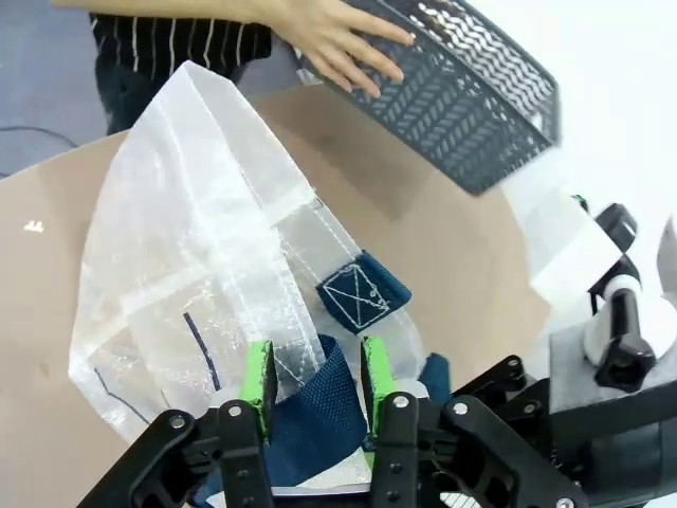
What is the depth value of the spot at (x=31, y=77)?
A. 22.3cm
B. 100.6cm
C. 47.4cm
B.
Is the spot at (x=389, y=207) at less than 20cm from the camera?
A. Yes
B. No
B.
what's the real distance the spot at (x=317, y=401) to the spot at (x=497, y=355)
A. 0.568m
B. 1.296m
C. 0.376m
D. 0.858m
A.
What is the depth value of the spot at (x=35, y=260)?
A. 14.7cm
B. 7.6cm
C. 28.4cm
C.
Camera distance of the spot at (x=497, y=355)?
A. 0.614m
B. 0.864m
A.
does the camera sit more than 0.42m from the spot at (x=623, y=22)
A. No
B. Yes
B.
